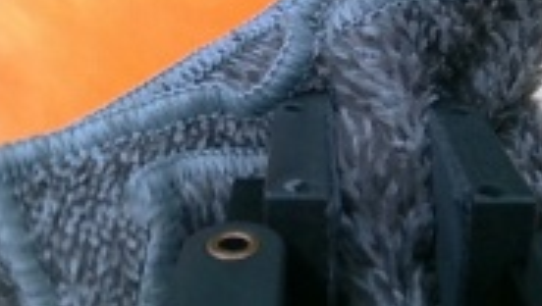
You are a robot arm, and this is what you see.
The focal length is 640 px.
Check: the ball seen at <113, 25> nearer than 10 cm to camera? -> no
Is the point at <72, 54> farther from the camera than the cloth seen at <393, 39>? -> yes
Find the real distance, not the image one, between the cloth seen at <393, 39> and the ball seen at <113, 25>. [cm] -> 6.4 cm
